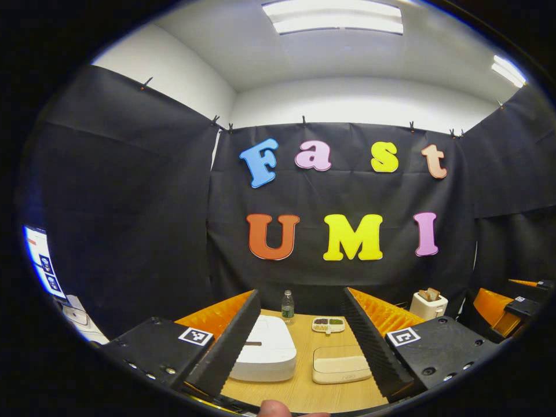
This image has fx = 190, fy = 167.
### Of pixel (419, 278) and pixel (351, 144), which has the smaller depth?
pixel (419, 278)

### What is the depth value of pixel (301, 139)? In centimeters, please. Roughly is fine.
approximately 110 cm

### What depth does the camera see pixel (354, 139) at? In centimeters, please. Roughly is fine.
approximately 100 cm

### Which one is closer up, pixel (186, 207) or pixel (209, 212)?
pixel (186, 207)

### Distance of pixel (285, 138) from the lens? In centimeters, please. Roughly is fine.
approximately 113 cm

